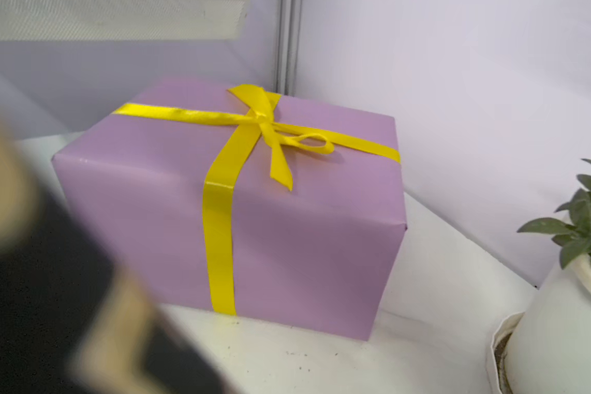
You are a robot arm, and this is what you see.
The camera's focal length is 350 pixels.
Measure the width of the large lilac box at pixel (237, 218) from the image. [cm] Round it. 24
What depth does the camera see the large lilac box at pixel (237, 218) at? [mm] 239
